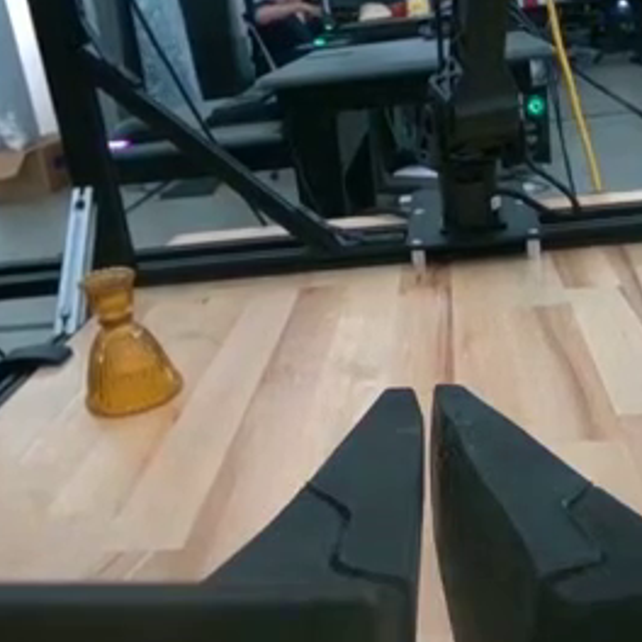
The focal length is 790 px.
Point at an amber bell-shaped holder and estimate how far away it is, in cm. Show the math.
Position in the image: (132, 375)
Edges: (131, 268), (134, 411)
Apparent size = sqrt((134 - 131)**2 + (411 - 268)**2) = 143 px
Real size ~ 9.9 cm
Distance from the camera = focal length * real size / apparent size = 790 * 9.9 / 143 = 54.7 cm
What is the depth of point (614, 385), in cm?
49.2
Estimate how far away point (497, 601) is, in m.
0.072
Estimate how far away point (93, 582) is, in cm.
37.9
